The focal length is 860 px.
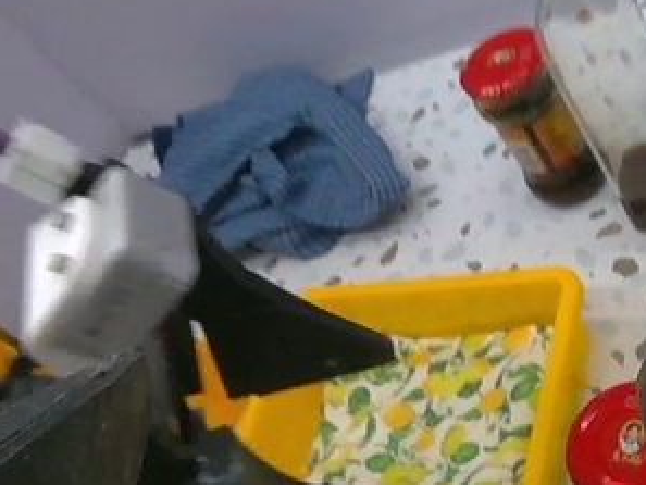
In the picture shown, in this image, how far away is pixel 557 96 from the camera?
590 millimetres

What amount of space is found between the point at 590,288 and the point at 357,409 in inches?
7.57

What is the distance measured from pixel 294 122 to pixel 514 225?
0.895 ft

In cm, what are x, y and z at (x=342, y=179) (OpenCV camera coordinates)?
(1.9, -5.7, 78.5)

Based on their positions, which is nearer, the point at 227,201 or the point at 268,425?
the point at 268,425

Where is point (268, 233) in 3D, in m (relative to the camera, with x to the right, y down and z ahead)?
(-0.049, -0.008, 0.809)

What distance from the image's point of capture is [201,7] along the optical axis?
975mm

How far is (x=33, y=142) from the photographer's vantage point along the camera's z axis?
25.4 cm

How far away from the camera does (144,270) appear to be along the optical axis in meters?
0.232

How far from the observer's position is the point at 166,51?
1051 millimetres

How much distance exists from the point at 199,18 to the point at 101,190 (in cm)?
78.6

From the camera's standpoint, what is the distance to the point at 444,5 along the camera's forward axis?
2.862 ft

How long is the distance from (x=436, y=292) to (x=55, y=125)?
688 millimetres

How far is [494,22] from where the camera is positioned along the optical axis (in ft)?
2.862

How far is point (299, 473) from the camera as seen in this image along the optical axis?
64.4 cm

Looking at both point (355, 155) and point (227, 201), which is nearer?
point (355, 155)

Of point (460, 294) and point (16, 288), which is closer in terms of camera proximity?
point (460, 294)
